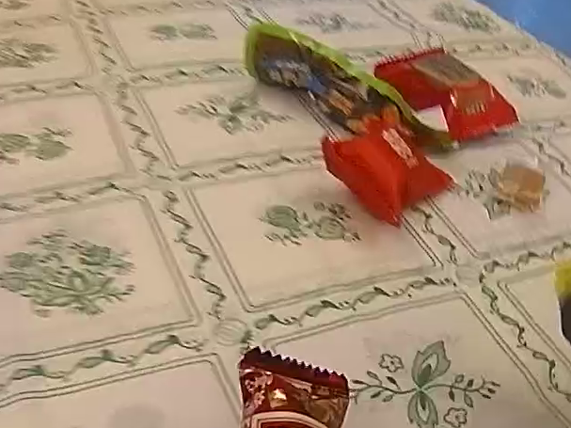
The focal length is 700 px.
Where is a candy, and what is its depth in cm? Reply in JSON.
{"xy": [432, 80], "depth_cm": 34.4}
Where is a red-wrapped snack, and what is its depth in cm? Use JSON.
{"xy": [291, 403], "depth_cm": 16.1}
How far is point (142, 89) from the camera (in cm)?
34.7
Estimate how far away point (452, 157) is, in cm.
33.6
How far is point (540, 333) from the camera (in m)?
0.256
